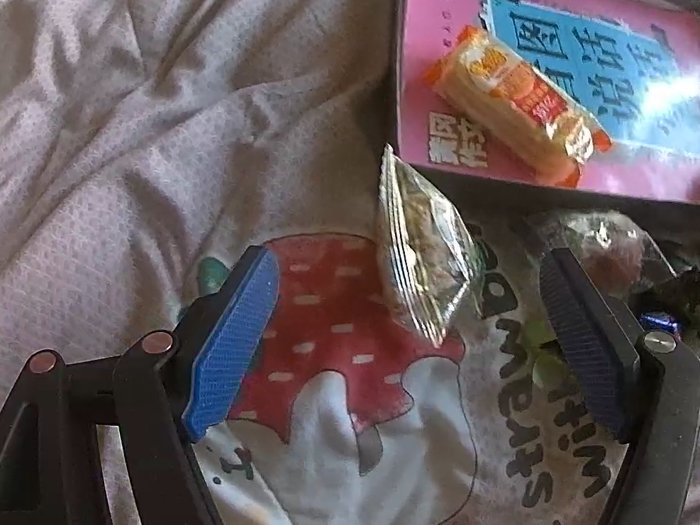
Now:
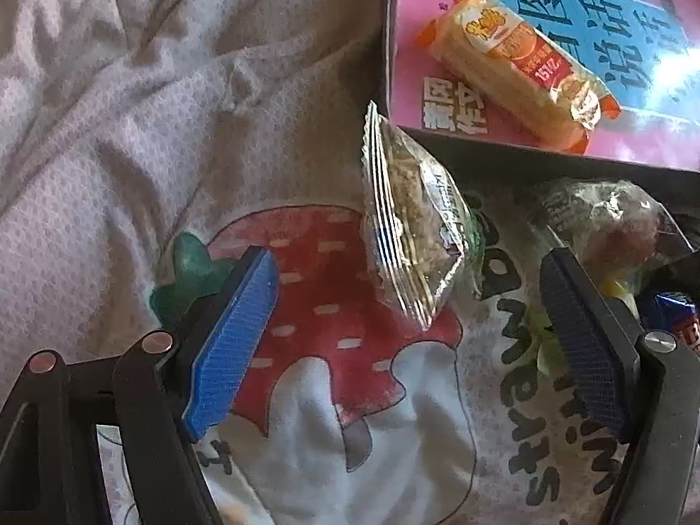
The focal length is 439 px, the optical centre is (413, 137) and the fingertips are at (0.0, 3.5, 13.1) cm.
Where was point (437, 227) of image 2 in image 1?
[445, 256]
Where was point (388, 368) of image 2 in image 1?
[398, 381]
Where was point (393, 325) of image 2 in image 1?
[406, 343]
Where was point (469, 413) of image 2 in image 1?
[470, 422]
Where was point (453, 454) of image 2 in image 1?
[456, 459]
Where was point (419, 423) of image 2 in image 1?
[425, 431]
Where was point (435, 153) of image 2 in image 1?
[441, 187]
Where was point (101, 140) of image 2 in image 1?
[129, 169]
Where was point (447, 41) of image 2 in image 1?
[451, 79]
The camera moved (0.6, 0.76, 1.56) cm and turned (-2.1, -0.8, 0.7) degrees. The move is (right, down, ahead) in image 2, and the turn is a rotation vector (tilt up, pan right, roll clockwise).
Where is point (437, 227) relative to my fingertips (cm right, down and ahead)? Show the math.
Same point in image 1: (445, 256)
Lens distortion: too large to triangulate
Estimated depth: about 12.4 cm
Right of the camera = (x - centre x) * depth / focal length = (437 - 413) * 12.4 / 439 = 0.7 cm
Down from the camera = (y - centre y) * depth / focal length = (227 - 137) * 12.4 / 439 = 2.5 cm
Offset = (right, down, depth) - fingertips = (0.7, 2.5, 12.4) - (0.0, 3.5, 13.1) = (0.7, -1.0, -0.7) cm
If I closed now, would that point be between the fingertips? maybe
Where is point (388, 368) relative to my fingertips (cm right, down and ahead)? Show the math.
Same point in image 1: (398, 381)
Lens distortion: significant, but it mostly cancels in the depth
With the camera's turn undone = (398, 381) rotated by (2.1, 0.8, -0.7) degrees = (407, 360)
Disparity in x = 407 - 388 = 19 px
Pixels from centre = 407 - 413 = -6 px
Depth = (focal length * move right - pixels from centre * move ahead) / disparity = (439 * 0.6 - (-6) * 1.56) / 19 = (263.4 - (-9.36)) / 19 = 272.76 / 19 = 14.4 cm
Right of the camera: about -0.9 cm
Down from the camera: about 8.4 cm
Offset = (right, down, depth) - fingertips = (-0.9, 8.4, 14.4) - (0.0, 3.5, 13.1) = (-0.9, 4.9, 1.3) cm
If I closed now, would that point be between the fingertips? no
